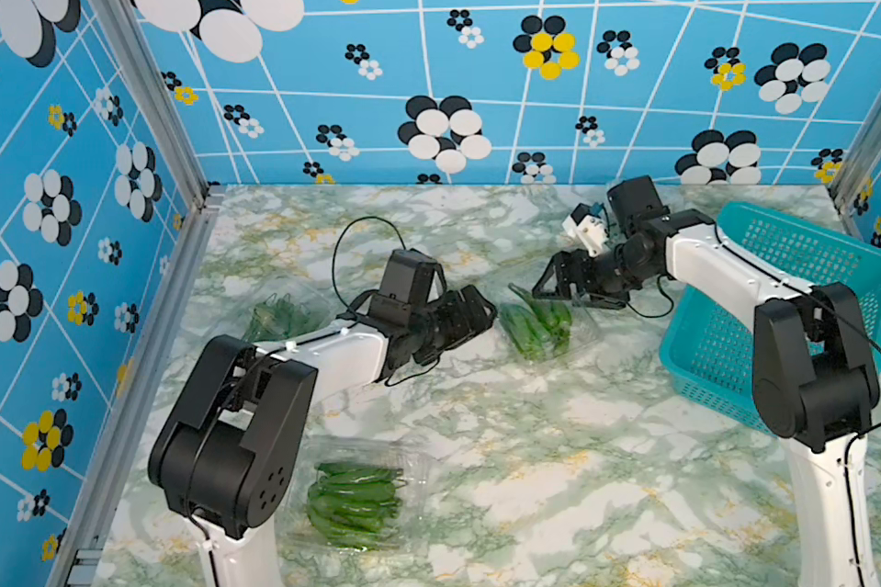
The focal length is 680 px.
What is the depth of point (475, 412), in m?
0.96
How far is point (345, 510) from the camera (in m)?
0.83
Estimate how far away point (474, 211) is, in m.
1.20
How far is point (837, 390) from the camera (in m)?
0.60
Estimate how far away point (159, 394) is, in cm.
97.6
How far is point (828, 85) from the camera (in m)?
1.10
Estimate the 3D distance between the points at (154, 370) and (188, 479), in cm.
58.4
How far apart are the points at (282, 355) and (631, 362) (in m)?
0.60
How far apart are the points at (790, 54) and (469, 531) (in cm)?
85.4
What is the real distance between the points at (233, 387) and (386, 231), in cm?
63.3
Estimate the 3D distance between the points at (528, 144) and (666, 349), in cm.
46.9
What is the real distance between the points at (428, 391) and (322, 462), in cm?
17.6
